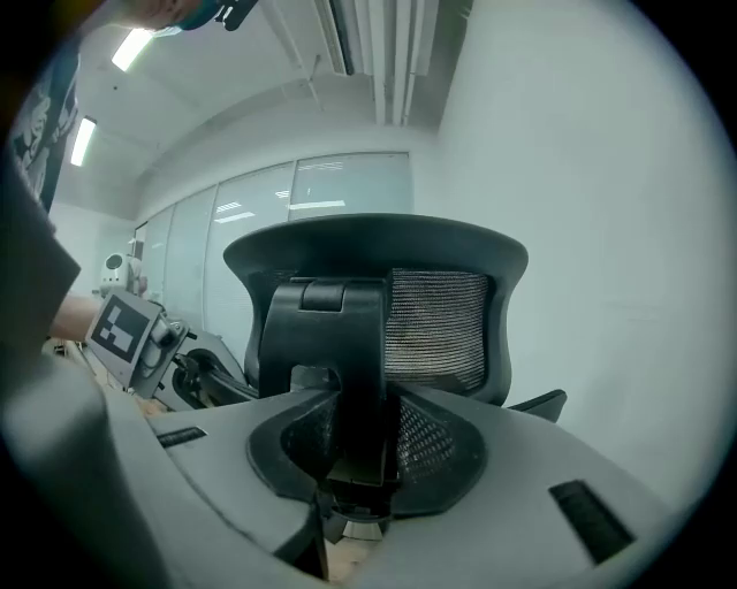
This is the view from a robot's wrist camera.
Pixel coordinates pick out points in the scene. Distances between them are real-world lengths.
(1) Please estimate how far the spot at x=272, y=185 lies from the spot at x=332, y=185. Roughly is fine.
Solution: 0.6 m
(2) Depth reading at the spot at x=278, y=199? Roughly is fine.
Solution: 1.4 m
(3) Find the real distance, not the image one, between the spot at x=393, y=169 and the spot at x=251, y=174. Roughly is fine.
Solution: 1.5 m
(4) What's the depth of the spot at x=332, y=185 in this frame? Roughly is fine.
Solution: 1.4 m
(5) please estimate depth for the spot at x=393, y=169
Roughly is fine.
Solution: 1.3 m
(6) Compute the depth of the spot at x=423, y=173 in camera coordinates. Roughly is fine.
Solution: 1.3 m
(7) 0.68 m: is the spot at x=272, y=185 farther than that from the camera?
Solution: yes
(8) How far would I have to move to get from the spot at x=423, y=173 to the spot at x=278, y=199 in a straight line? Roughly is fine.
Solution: 1.3 m
